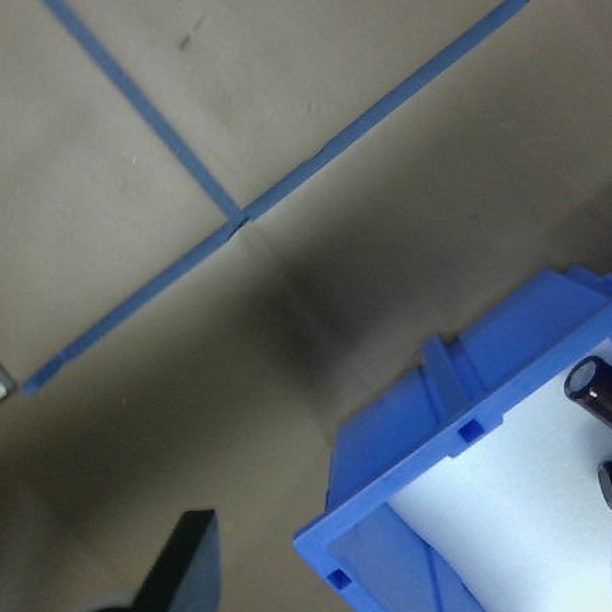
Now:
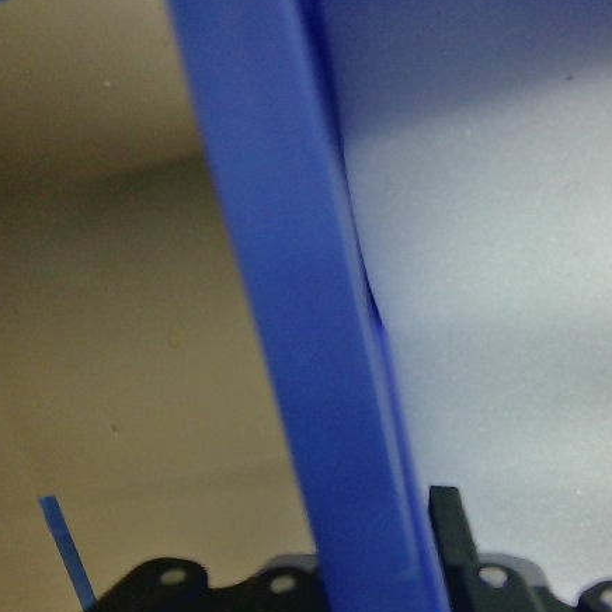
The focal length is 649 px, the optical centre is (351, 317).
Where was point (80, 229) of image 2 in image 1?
[129, 478]
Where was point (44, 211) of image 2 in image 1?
[102, 476]
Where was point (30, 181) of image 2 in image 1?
[87, 462]
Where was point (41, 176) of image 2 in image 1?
[92, 456]
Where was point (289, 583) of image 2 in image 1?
on the gripper
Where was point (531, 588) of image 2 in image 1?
on the gripper
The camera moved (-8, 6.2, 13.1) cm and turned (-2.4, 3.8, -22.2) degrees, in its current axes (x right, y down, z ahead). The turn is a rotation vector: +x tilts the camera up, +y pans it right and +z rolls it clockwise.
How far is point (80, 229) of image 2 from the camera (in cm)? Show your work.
Match in image 1: (129, 478)
Lens distortion: small
With the camera's turn undone = (129, 478) rotated by (2.4, -3.8, 22.2) degrees = (42, 348)
Disparity in y = 348 − 229 = 119 px
Pixels from centre = 348 − 317 = 31 px
Depth = (focal length × move down − pixels from centre × move ahead) / disparity = (649 × 6.2 − 31 × 13.1) / 119 = (4023.8 − 406.1) / 119 = 3617.7 / 119 = 30.4 cm
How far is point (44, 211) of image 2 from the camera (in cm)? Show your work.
Match in image 1: (102, 476)
Lens distortion: small
With the camera's turn undone = (102, 476) rotated by (2.4, -3.8, 22.2) degrees = (16, 336)
Disparity in y = 336 − 211 = 125 px
Pixels from centre = 336 − 317 = 19 px
Depth = (focal length × move down − pixels from centre × move ahead) / disparity = (649 × 6.2 − 19 × 13.1) / 125 = (4023.8 − 248.9) / 125 = 3774.9 / 125 = 30.2 cm
